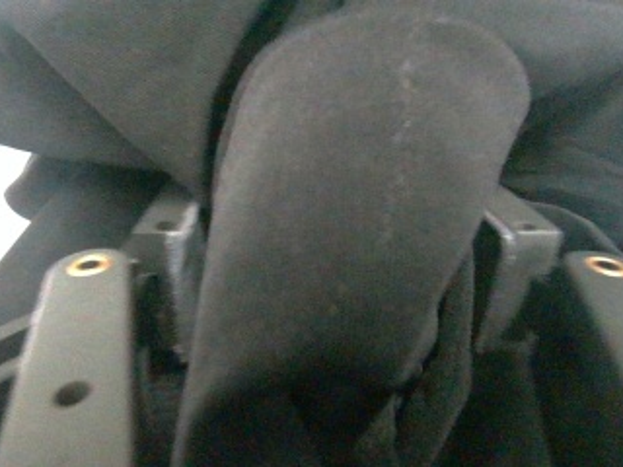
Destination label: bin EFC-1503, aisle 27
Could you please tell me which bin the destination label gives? Bin EFC-1503
Would you say the cloth seen at (359,183) lies more than 10 centimeters from where the camera is? Format: JSON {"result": false}
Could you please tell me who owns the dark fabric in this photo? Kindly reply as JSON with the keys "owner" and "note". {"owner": null, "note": "The photo can't show who owns the fabric, so I can't tell."}
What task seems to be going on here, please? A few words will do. Handling dark fabric, perhaps clothing
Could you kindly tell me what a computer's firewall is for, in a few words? Filtering network traffic for security
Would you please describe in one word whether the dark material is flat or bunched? Bunched
